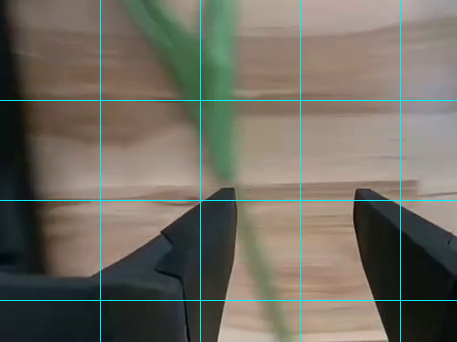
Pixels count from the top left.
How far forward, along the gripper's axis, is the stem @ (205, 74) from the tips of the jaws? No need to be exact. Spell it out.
Three inches
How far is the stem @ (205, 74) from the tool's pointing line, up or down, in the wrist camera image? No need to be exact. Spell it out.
One inch up
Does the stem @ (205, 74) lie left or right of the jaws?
Left
